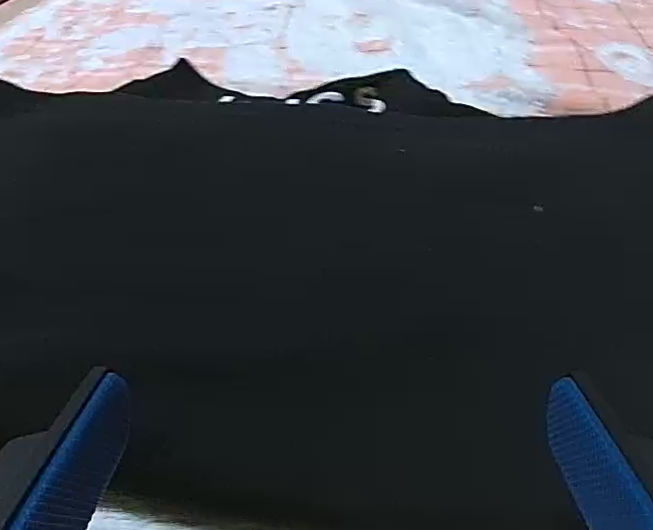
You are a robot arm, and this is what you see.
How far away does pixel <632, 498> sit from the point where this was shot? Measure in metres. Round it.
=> 0.08 metres
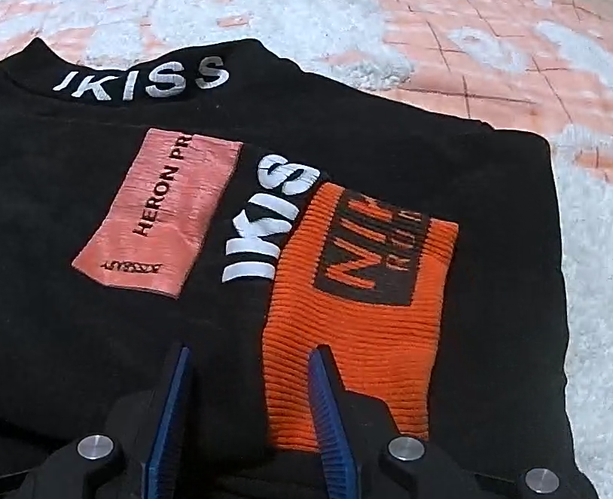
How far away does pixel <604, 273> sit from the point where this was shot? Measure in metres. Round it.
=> 0.17 metres
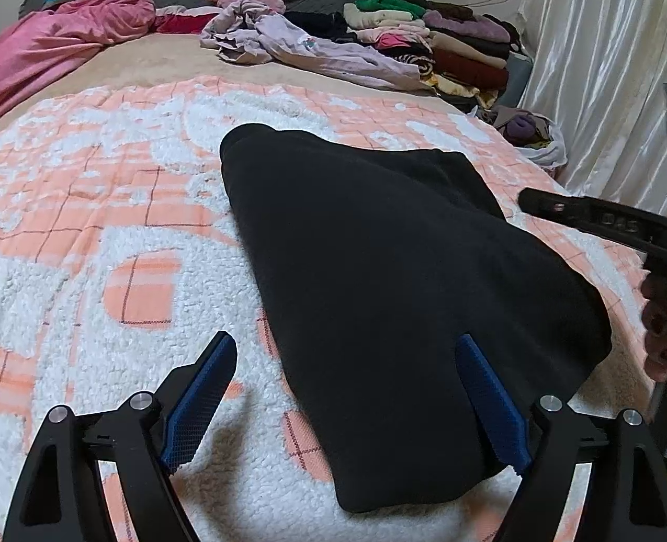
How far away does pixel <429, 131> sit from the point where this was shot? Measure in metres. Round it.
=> 0.48 metres
